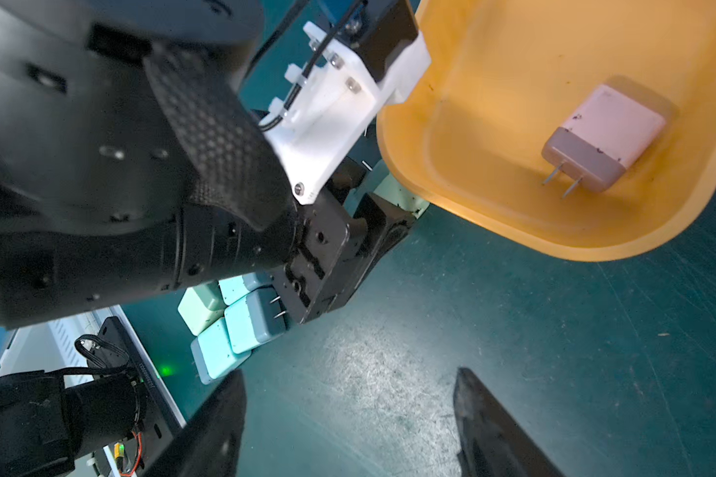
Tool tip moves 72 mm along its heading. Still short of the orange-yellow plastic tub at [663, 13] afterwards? Yep
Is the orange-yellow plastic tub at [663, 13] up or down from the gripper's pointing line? Up
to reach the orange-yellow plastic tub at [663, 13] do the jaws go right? Yep
